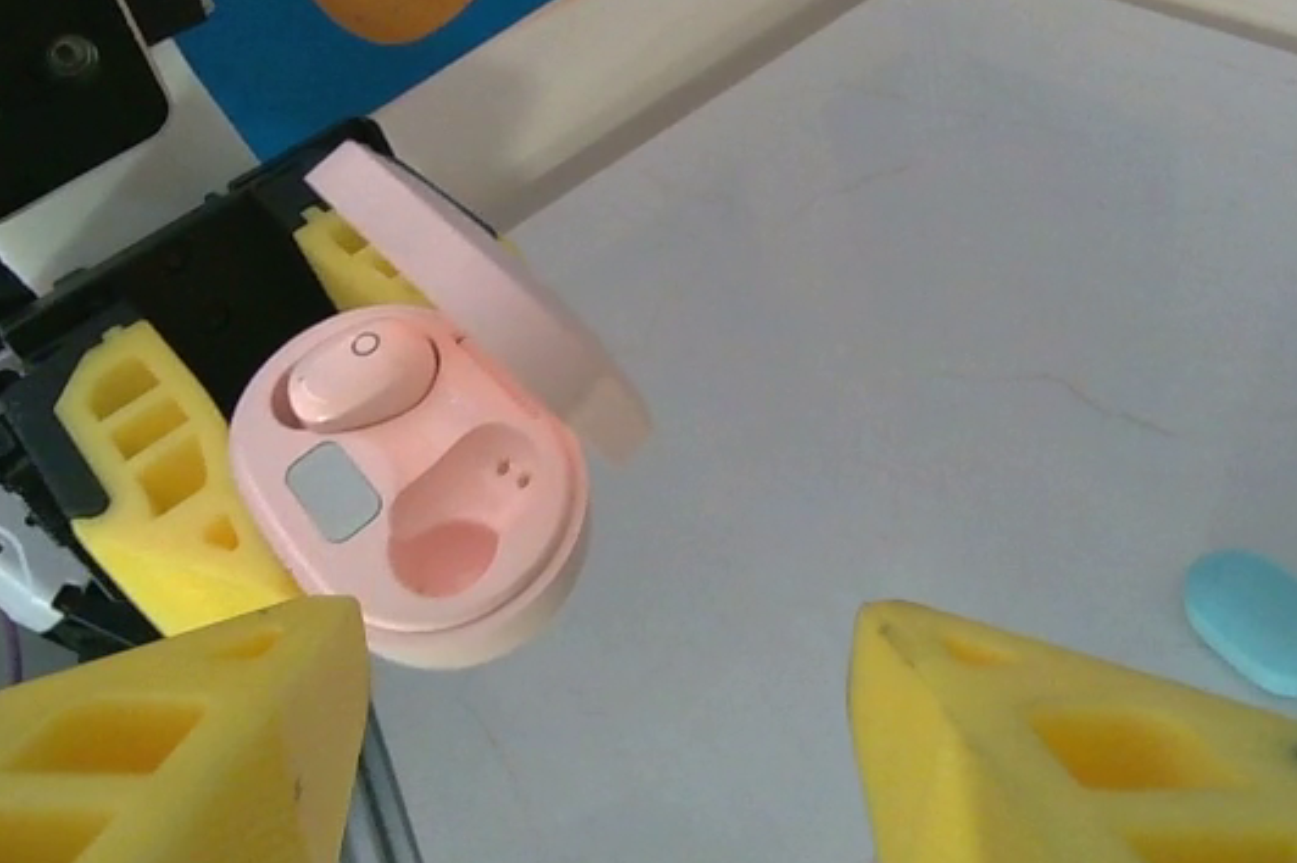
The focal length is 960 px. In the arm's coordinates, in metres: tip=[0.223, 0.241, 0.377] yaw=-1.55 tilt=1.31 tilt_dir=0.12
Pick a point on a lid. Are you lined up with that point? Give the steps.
Lid: at (474, 284)
Spot straight below the gripper: below the picture
Gap right in the picture ≈ -0.009 m
Gap up in the picture ≈ 0.036 m
Picture right, in the arm's axes = (cos(yaw), sin(yaw)) = (cos(-1.55), sin(-1.55)) = (0.021, -1.000)
Picture up, in the arm's axes = (-sin(yaw), cos(yaw)) = (1.000, 0.021)
Move = gap right × picture right + gap up × picture up = -0.009 × (0.021, -1.000) + 0.036 × (1.000, 0.021) = (0.036, 0.010) m
Goal = tip + move = (0.223, 0.241) + (0.036, 0.010) = (0.259, 0.251) m
Distance to move = √(0.036² + 0.010²) = 0.037 m
Lined up (within 0.02 m)? 0.037 ≥ 0.02, so no
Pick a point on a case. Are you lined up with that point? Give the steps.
Case: at (418, 505)
Spot straight below the gripper: below the picture
Gap right in the picture ≈ -0.028 m
Gap up in the picture ≈ 0.027 m
Picture right, in the arm's axes = (cos(yaw), sin(yaw)) = (cos(-1.55), sin(-1.55)) = (0.021, -1.000)
Picture up, in the arm's axes = (-sin(yaw), cos(yaw)) = (1.000, 0.021)
Move = gap right × picture right + gap up × picture up = -0.028 × (0.021, -1.000) + 0.027 × (1.000, 0.021) = (0.026, 0.029) m
Goal = tip + move = (0.223, 0.241) + (0.026, 0.029) = (0.249, 0.270) m
Distance to move = √(0.026² + 0.029²) = 0.039 m
Lined up (within 0.02 m)? 0.039 ≥ 0.02, so no
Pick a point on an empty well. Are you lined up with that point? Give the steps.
Empty well: at (442, 552)
Spot straight below the gripper: below the picture
Gap right in the picture ≈ -0.026 m
Gap up in the picture ≈ 0.021 m
Picture right, in the arm's axes = (cos(yaw), sin(yaw)) = (cos(-1.55), sin(-1.55)) = (0.021, -1.000)
Picture up, in the arm's axes = (-sin(yaw), cos(yaw)) = (1.000, 0.021)
Move = gap right × picture right + gap up × picture up = -0.026 × (0.021, -1.000) + 0.021 × (1.000, 0.021) = (0.020, 0.026) m
Goal = tip + move = (0.223, 0.241) + (0.020, 0.026) = (0.243, 0.267) m
Distance to move = √(0.020² + 0.026²) = 0.033 m
Lined up (within 0.02 m)? 0.033 ≥ 0.02, so no
